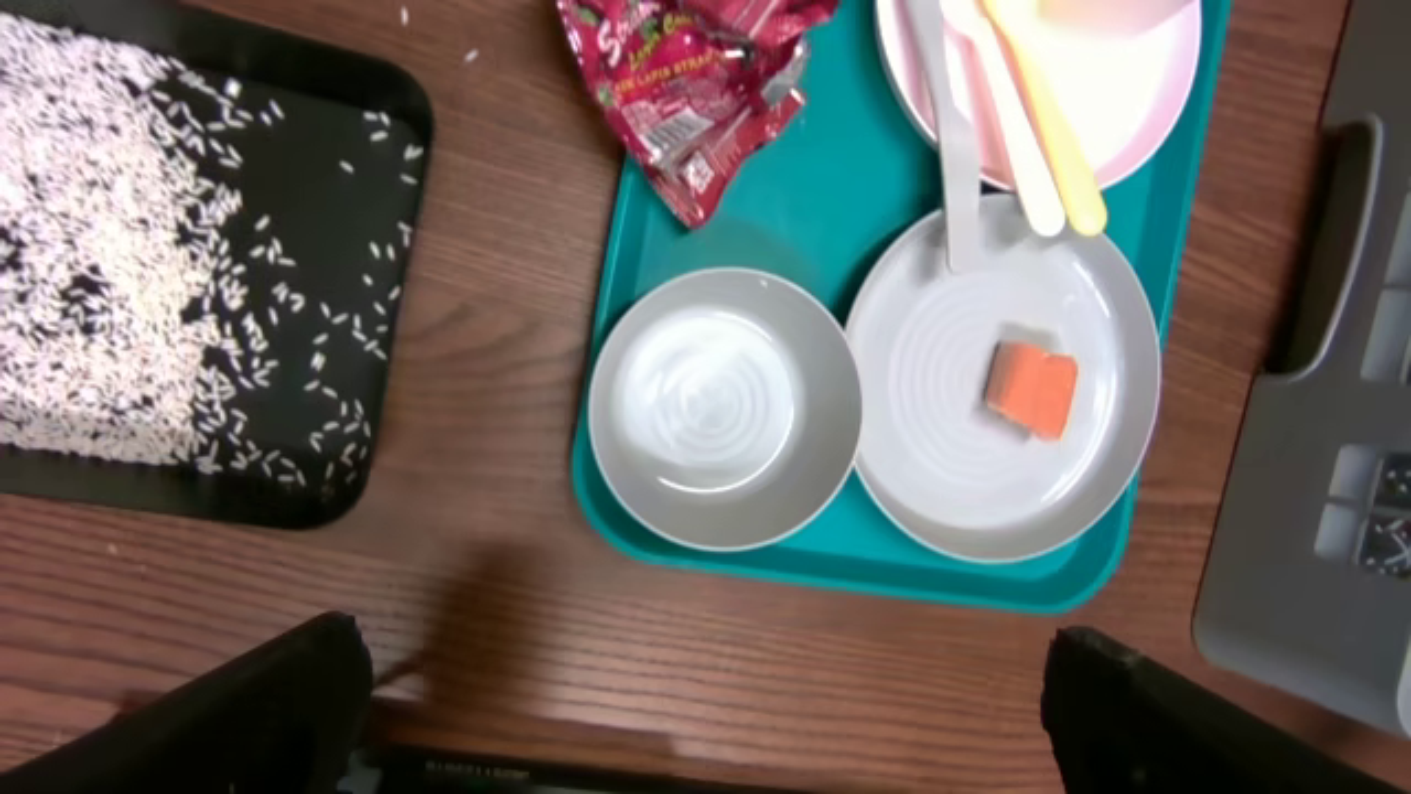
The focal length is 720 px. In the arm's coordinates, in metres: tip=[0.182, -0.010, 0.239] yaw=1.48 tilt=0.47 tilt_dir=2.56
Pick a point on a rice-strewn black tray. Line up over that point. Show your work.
Rice-strewn black tray: at (331, 84)
Where the gripper would land: (584, 452)
Offset right in the image ≈ -0.104 m
Offset up in the image ≈ 0.154 m
Image right, in the arm's axes = (cos(yaw), sin(yaw)) = (cos(1.48), sin(1.48)) = (0.091, 0.996)
Image up, in the arm's axes = (-sin(yaw), cos(yaw)) = (-0.996, 0.091)
Move = offset right × image right + offset up × image up = -0.104 × (0.091, 0.996) + 0.154 × (-0.996, 0.091) = (-0.163, -0.090) m
Goal = tip + move = (0.182, -0.010) + (-0.163, -0.090) = (0.019, -0.100) m
Distance to move = √((-0.163)² + (-0.090)²) = 0.186 m
Lined up to begin with (within 0.02 m)? 0.186 ≥ 0.02, so no
